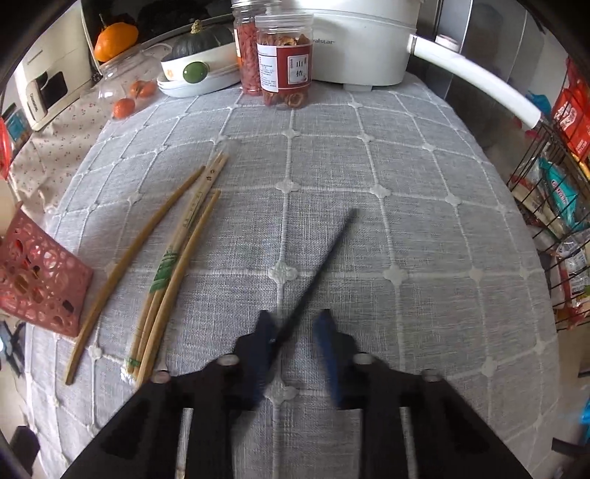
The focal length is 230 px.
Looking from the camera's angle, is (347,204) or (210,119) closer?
(347,204)

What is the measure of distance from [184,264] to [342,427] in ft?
0.453

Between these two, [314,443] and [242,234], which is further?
[242,234]

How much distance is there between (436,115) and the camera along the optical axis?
0.726 feet

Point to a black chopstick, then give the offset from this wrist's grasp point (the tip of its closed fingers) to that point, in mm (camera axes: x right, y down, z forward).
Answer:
[318, 274], offset (12, -27, 7)

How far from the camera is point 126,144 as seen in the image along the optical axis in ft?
0.687

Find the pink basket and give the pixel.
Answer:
[41,280]

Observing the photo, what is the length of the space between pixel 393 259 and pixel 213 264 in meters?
0.117

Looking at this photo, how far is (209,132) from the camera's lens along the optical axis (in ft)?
0.659

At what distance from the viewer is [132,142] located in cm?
21.0

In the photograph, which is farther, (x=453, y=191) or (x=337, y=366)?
(x=453, y=191)

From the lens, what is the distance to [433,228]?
14.9 centimetres

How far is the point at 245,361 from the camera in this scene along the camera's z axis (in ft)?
0.266

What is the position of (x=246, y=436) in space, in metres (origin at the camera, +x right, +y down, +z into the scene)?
(-0.027, 0.097, 0.095)

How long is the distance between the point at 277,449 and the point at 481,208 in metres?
0.247

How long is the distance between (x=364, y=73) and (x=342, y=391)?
32.7 cm

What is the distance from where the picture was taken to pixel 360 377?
2.87 inches

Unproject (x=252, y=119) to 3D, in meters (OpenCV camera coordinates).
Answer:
(-0.047, -0.151, 0.209)

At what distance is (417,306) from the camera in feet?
0.411
